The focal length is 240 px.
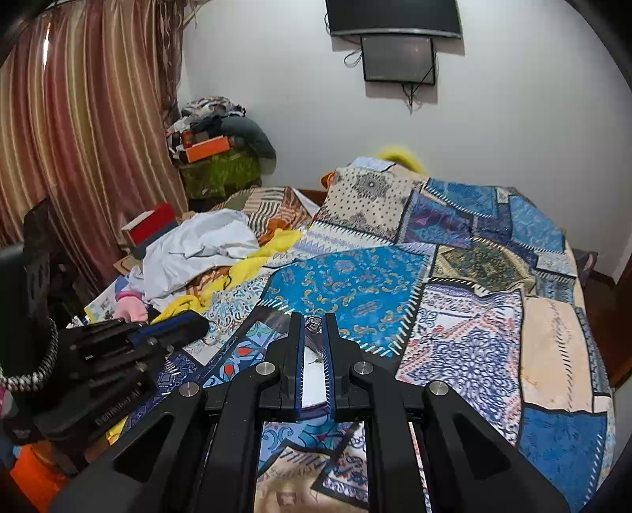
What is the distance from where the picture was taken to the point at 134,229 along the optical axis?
937 mm

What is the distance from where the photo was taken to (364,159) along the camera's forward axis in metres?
0.763

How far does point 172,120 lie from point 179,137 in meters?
0.417

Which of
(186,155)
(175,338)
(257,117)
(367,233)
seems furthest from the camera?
(257,117)

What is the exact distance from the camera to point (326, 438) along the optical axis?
0.599ft

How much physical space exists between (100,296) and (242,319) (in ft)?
2.633

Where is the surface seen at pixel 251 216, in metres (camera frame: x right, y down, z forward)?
(-0.242, -0.196, 1.029)

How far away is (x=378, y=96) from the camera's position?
3.710ft

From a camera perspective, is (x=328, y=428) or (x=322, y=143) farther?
(x=322, y=143)

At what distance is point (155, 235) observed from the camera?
100.4cm

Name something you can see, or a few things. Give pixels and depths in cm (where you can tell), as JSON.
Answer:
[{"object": "patchwork bedspread", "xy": [453, 315], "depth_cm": 28.9}, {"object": "small silver ring", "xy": [313, 323]}, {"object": "white dish", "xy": [313, 364]}, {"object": "curtain", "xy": [79, 137]}]

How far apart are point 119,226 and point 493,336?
6.238ft

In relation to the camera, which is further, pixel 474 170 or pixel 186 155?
pixel 186 155

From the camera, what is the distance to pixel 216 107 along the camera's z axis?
4.403 ft

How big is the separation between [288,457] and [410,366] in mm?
168

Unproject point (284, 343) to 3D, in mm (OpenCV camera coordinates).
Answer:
(-9, 33, 94)

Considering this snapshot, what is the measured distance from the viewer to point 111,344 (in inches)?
5.08

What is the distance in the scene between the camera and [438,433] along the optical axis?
0.154ft
